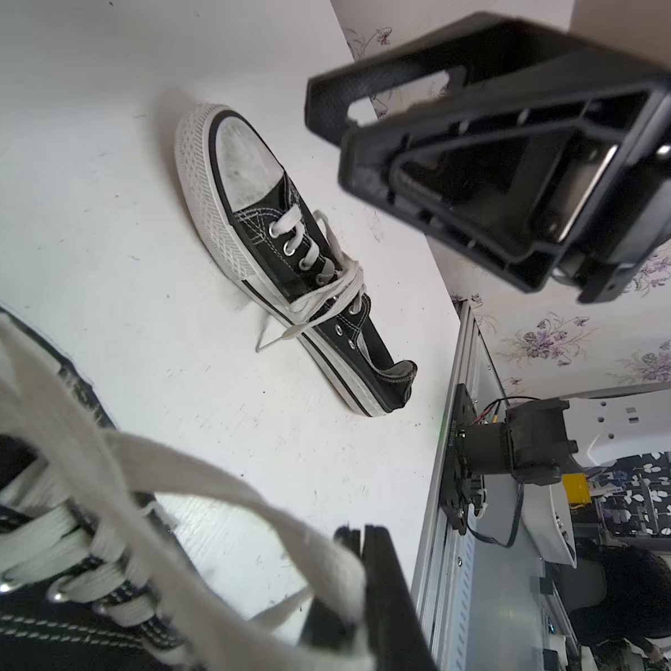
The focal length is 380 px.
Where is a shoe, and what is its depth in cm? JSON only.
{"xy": [285, 261], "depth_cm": 24.5}
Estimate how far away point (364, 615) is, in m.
0.066
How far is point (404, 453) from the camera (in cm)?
39.7
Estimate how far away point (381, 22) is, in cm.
56.6
